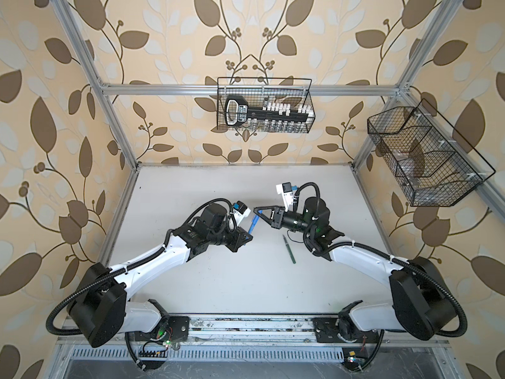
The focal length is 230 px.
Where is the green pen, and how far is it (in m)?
(290, 253), 0.914 m
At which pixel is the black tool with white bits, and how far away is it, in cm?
(279, 110), 83.1 cm
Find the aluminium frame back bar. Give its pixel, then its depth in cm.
(290, 89), 91.6 cm
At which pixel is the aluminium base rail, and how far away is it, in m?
(207, 339), 0.742 m
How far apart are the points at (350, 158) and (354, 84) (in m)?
0.421
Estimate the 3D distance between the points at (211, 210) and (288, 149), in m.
0.710
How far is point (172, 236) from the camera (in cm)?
57.9
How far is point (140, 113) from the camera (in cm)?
103.4
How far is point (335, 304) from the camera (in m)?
0.800
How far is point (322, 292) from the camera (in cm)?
85.1
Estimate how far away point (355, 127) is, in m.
1.078
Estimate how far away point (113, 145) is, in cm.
108.7
